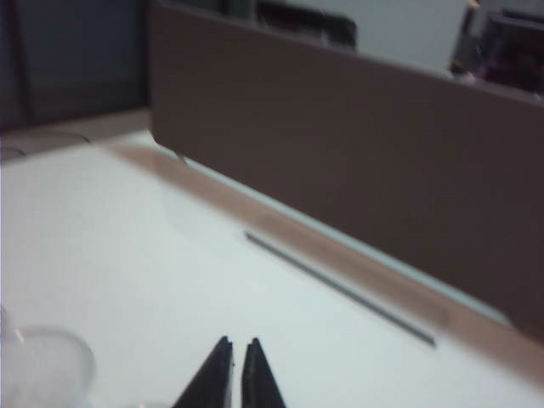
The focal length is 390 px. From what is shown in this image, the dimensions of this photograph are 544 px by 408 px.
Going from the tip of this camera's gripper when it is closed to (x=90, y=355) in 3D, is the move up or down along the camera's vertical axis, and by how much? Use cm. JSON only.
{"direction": "down", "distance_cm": 8.3}

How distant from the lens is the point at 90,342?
0.489 meters

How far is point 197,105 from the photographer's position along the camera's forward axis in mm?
879

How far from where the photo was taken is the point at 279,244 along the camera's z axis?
0.745 m

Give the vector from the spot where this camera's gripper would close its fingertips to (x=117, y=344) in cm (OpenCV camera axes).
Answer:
(-19.3, 14.3, 39.8)

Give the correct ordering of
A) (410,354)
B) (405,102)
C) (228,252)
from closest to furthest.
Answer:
1. (410,354)
2. (405,102)
3. (228,252)

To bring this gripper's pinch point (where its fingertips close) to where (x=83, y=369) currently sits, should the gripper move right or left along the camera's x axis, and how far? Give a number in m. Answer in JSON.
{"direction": "left", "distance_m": 0.138}

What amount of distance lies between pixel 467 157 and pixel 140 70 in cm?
332.9

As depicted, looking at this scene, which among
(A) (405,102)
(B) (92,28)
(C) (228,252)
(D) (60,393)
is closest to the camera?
(D) (60,393)

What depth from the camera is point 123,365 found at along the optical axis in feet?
1.541

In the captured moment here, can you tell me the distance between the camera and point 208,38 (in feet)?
2.588

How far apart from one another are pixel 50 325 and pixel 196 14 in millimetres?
625

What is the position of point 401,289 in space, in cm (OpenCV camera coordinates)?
(22.1, 15.4, 68.8)

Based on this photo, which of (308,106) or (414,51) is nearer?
(308,106)

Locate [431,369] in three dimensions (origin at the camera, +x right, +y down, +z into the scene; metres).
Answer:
(0.216, 0.233, 0.543)

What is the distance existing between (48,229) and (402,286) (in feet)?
2.062

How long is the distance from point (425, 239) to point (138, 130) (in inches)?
114.97

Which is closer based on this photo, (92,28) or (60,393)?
(60,393)

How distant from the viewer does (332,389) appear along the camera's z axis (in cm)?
48.9

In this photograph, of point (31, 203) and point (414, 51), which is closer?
point (31, 203)

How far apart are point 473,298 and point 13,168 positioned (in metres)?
0.953

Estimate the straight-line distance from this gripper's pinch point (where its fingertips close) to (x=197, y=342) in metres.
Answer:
0.457

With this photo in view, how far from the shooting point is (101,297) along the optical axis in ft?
1.828

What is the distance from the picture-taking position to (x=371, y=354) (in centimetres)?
54.8

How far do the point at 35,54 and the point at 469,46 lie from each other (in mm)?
2945

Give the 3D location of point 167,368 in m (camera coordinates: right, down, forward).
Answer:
(-0.134, 0.203, 0.476)

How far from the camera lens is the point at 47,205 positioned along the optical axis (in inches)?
28.80
